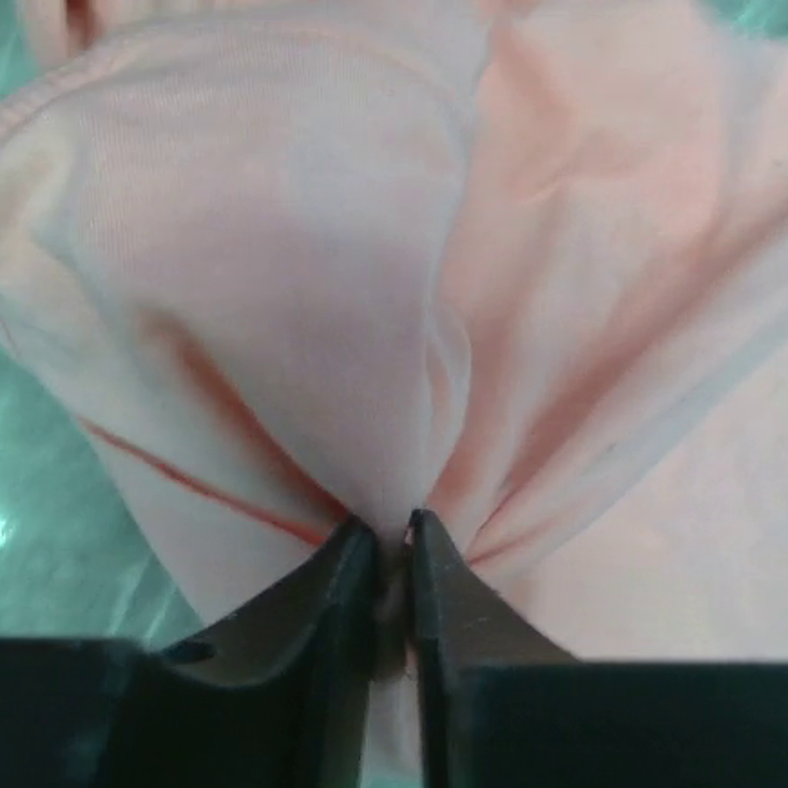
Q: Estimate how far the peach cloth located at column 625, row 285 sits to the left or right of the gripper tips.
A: Right by 7.2 centimeters
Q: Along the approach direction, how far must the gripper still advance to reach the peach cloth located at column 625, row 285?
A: 10.8 centimeters
